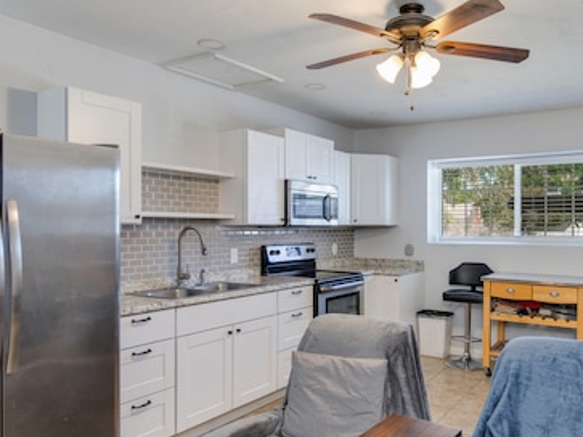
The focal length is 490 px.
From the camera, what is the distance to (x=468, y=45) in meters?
2.29

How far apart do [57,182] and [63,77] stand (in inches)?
46.1

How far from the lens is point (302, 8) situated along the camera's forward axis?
8.80ft

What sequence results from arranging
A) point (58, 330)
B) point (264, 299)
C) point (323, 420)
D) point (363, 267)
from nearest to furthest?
point (323, 420), point (58, 330), point (264, 299), point (363, 267)

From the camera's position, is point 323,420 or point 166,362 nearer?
point 323,420

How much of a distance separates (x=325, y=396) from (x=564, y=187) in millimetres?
3665

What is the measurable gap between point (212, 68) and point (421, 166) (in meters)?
2.59

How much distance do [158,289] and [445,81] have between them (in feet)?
8.56

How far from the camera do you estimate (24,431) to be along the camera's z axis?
2246 millimetres

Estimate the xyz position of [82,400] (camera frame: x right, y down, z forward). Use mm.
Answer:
(-935, 842, 2416)

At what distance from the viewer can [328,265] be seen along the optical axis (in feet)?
17.3

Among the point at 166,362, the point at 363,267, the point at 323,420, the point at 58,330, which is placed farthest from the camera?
the point at 363,267

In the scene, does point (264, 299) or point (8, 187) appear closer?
point (8, 187)

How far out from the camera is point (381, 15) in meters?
2.67

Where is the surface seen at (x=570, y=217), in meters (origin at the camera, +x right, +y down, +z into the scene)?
(2.70, -0.02, 4.40)

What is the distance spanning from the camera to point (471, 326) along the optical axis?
15.8 ft

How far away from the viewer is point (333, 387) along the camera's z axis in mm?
1996

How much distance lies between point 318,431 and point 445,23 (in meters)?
1.83

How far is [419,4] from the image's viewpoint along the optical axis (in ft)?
8.02

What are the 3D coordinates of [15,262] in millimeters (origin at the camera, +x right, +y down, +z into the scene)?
(-1080, 185, 2189)

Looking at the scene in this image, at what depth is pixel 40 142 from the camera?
2.34 m

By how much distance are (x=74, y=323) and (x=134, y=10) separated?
1.64m

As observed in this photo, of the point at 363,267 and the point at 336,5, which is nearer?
the point at 336,5
